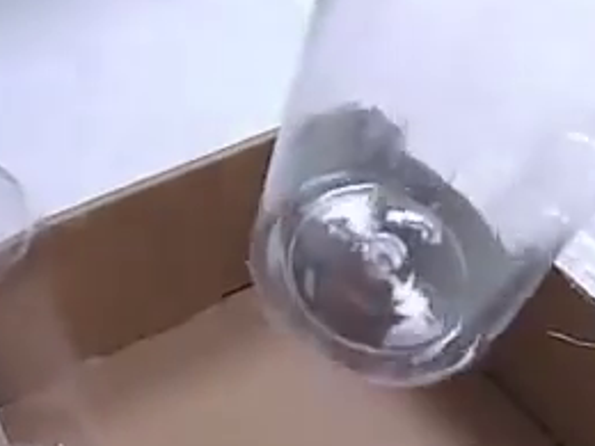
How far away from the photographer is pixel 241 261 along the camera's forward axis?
1.021 ft

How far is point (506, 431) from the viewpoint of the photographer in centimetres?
27.7

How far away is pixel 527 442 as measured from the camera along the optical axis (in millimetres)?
274

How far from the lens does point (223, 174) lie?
11.36 inches

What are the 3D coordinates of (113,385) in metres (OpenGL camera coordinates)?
(-0.052, -0.046, -0.289)

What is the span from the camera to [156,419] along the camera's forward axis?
0.919 feet

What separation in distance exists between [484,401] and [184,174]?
0.340ft

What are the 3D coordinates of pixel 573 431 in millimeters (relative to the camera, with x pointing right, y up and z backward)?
(74, -56, -270)

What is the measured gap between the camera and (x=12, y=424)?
0.251 m

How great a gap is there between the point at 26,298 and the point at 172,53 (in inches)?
8.37

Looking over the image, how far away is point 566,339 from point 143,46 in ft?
0.749

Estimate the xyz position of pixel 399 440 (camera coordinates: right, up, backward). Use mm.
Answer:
(28, -59, -275)

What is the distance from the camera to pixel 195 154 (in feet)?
1.215

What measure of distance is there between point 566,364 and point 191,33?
22.8 centimetres

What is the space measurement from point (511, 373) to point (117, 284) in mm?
113

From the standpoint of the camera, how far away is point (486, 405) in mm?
283

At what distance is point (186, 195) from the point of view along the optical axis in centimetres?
28.5
